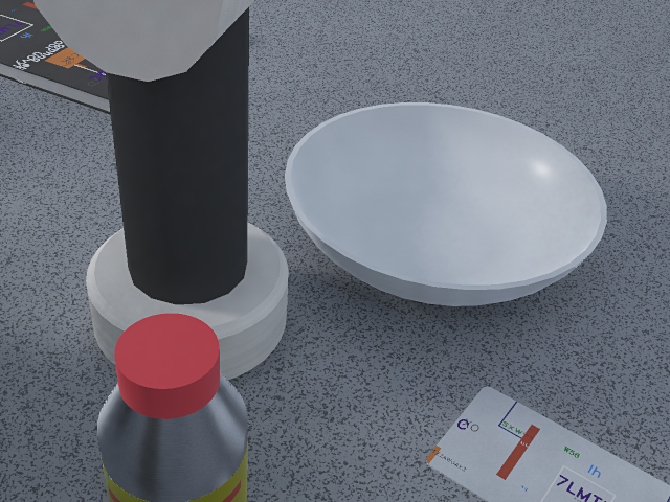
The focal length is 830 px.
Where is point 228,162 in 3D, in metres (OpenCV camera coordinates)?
(-0.041, -0.034, 0.317)

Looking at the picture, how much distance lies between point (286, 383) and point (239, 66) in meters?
0.144

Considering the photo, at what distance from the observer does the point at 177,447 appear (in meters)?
0.239

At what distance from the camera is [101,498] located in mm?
316

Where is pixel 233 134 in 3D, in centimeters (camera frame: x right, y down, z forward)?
(-3.8, -4.4, 31.2)

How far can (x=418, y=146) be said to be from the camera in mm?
489

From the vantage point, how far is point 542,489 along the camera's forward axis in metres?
0.334

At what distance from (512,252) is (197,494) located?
0.249 metres

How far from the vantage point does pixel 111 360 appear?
36.4 centimetres

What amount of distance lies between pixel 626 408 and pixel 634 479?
3.9cm

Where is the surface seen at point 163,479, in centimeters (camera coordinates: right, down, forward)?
(-5.0, 6.7, 24.0)

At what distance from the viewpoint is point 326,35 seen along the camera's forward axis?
2.111 feet

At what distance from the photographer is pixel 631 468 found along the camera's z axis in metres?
0.346

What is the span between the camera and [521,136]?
1.557 ft

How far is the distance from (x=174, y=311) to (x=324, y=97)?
0.262m

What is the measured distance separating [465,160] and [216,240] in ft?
0.662

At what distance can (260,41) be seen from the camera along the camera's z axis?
2.058 ft

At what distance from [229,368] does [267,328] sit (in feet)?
0.078
